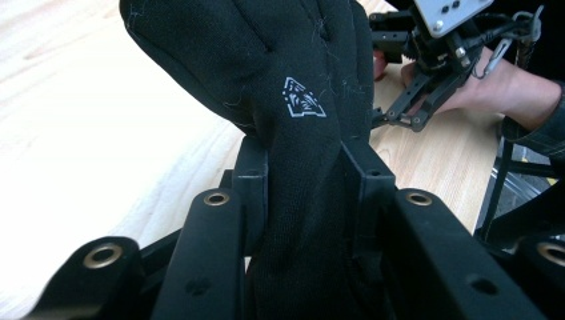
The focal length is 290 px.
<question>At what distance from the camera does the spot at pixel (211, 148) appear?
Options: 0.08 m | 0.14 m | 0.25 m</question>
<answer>0.25 m</answer>
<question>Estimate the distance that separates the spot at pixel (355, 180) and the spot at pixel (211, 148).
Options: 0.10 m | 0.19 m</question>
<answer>0.19 m</answer>
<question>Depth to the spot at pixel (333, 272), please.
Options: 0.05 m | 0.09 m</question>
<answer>0.09 m</answer>
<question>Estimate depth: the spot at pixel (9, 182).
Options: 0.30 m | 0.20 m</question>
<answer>0.20 m</answer>
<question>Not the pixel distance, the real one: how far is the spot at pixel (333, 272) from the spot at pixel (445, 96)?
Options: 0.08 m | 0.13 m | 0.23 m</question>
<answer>0.23 m</answer>
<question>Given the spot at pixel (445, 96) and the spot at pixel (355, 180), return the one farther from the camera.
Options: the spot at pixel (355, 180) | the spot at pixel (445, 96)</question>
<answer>the spot at pixel (445, 96)</answer>
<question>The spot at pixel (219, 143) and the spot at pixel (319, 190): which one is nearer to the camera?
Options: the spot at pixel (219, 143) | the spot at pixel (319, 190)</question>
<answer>the spot at pixel (319, 190)</answer>
